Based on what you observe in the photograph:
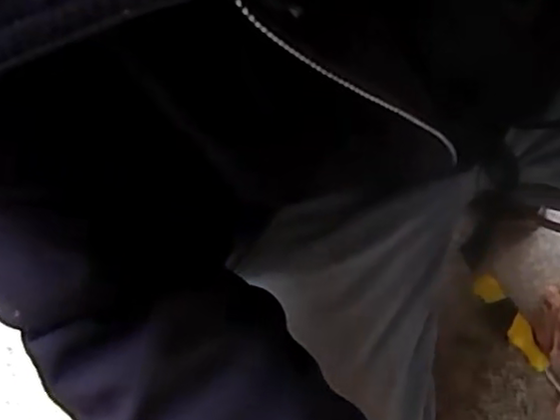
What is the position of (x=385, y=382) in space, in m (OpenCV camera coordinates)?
(0.081, 0.127, 0.465)

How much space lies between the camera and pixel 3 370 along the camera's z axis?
729 millimetres

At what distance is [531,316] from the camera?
2.053 ft

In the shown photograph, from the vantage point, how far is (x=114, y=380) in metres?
0.285

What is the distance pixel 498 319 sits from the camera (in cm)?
62.8

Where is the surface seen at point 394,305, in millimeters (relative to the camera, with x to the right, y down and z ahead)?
(88, 71, 465)

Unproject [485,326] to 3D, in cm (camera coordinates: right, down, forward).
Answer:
(21.3, 11.9, 62.8)

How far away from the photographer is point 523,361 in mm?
612

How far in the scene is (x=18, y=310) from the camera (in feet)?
0.929

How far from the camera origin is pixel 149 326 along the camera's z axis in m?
0.285

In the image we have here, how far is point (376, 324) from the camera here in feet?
1.517

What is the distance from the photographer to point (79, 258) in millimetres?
263
